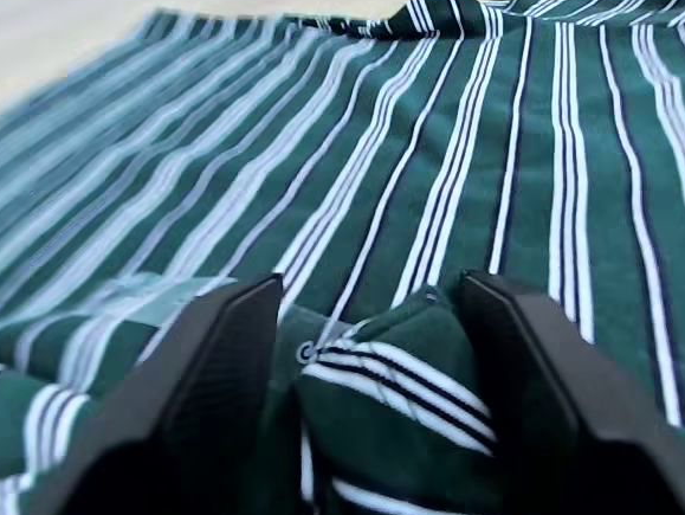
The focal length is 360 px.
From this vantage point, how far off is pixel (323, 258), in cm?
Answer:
approx. 12.8 cm
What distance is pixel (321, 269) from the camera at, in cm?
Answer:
approx. 12.5 cm
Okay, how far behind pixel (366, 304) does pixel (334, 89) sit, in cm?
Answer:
approx. 10.6 cm
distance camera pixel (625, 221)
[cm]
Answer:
approx. 12.5 cm
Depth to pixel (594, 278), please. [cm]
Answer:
approx. 11.4 cm
